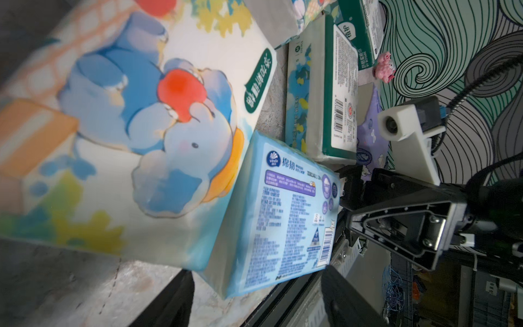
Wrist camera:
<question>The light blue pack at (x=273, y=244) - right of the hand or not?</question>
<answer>yes</answer>
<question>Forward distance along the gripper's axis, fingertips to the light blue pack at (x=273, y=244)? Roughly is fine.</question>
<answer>0.03 meters</answer>
